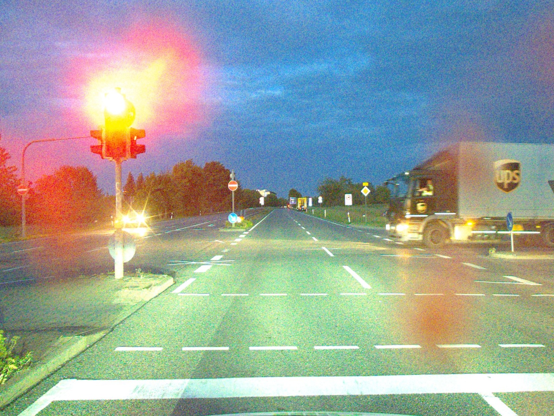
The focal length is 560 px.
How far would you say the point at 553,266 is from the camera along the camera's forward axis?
49.4 ft

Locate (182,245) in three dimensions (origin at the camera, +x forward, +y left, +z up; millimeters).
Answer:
(22776, 3836, -1445)

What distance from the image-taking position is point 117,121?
10.3m

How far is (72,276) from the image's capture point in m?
12.6

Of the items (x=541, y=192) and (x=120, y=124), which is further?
(x=541, y=192)

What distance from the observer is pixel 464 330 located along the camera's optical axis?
692 centimetres

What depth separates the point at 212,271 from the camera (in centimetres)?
1328

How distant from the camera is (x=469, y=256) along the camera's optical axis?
1801 cm

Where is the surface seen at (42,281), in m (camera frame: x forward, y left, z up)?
(11.71, 4.87, -1.46)

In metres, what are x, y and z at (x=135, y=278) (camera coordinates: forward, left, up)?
(10.75, 2.71, -1.29)

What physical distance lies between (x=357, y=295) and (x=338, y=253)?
29.3 feet

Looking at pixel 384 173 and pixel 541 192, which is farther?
pixel 384 173

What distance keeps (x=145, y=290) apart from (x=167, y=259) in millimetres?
6852

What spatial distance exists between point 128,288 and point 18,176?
35.2 metres

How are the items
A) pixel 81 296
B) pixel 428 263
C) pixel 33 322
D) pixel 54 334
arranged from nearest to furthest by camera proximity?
pixel 54 334, pixel 33 322, pixel 81 296, pixel 428 263

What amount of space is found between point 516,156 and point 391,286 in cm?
1360

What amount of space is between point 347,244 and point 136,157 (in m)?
13.4

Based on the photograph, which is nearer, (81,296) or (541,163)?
(81,296)

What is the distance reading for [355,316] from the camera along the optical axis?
25.6ft

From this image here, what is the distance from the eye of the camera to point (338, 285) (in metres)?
10.9

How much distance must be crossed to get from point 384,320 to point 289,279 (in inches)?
176

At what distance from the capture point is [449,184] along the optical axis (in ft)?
71.6

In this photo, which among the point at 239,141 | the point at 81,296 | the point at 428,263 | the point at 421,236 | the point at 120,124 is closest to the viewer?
the point at 81,296
